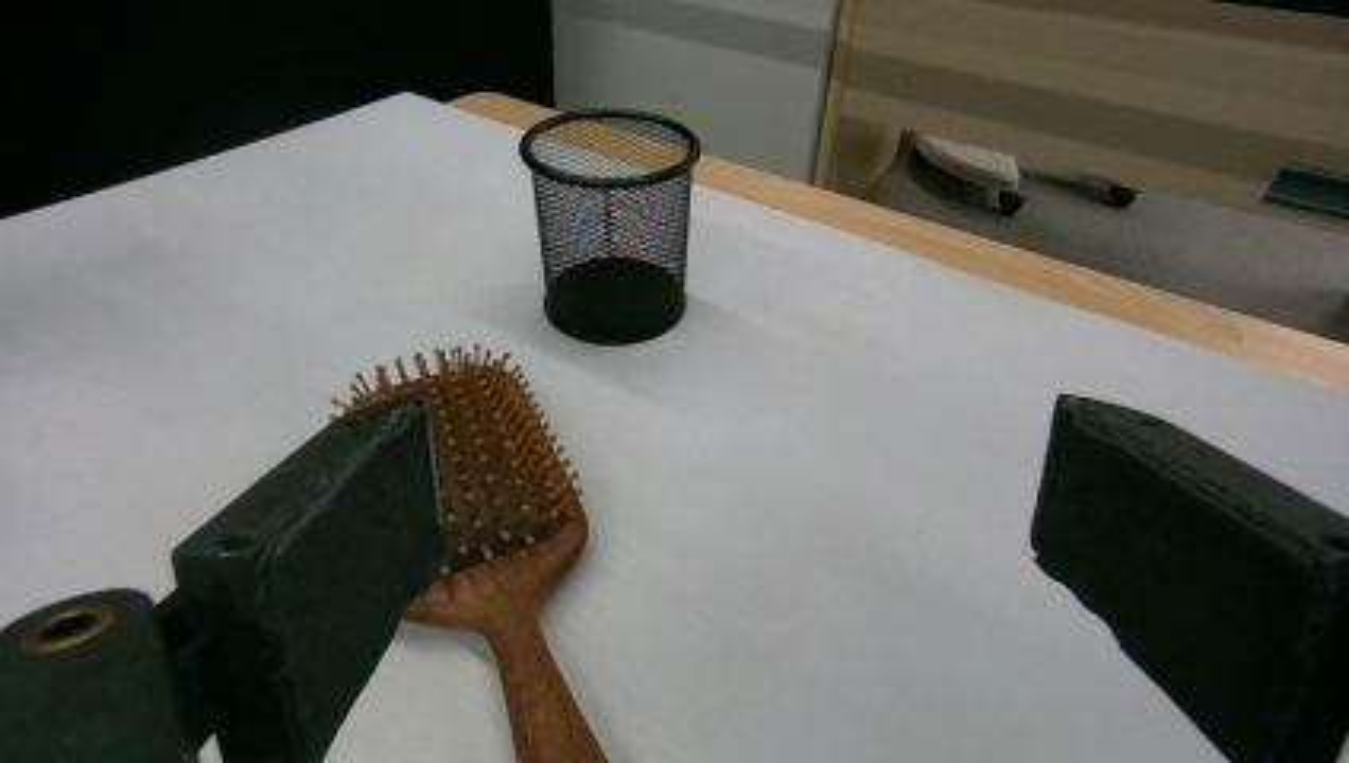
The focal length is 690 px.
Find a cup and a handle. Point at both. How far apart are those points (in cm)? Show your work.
Cup: at (612, 157), depth ≈ 37.4 cm
Handle: at (548, 729), depth ≈ 20.8 cm
Gap in the image plane ≈ 22.6 cm
Depth gap = 37.4 - 20.8 = 16.6 cm
Total distance = √(gap in the image plane² + depth gap²) = √(22.6² + 16.6²) = 28.0 cm
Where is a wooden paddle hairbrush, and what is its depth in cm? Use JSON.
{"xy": [513, 516], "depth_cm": 26.2}
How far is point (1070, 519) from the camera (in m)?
0.086
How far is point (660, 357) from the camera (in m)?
0.373
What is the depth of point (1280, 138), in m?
1.116
